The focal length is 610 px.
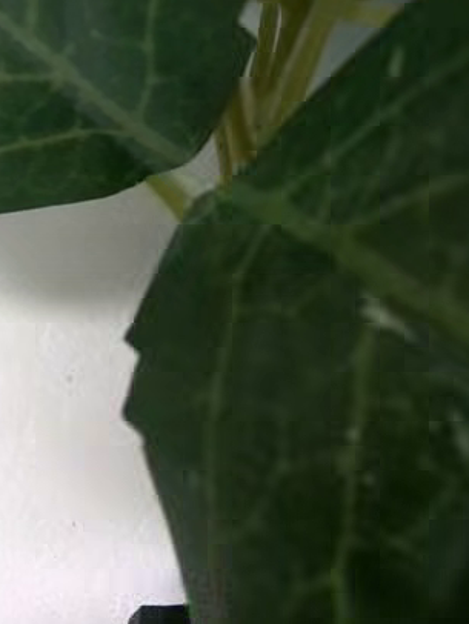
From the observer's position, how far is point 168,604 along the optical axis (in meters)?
0.116

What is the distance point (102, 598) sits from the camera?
118mm

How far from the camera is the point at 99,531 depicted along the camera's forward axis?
0.114m

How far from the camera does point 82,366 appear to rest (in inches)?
4.14

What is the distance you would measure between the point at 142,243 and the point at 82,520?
56 millimetres

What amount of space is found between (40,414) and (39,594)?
4.1cm

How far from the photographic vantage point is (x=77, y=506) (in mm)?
113

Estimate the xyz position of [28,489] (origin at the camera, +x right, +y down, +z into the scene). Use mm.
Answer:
(-40, 34, 113)

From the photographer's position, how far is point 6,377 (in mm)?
108

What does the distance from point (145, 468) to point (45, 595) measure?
38 millimetres

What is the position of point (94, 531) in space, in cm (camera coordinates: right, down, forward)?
(-2.7, 4.2, 11.4)

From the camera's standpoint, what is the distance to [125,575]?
11.6cm

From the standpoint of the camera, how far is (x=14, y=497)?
114mm

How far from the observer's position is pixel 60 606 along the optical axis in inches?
4.71

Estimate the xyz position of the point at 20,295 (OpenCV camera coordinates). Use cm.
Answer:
(-3.7, -0.3, 10.3)
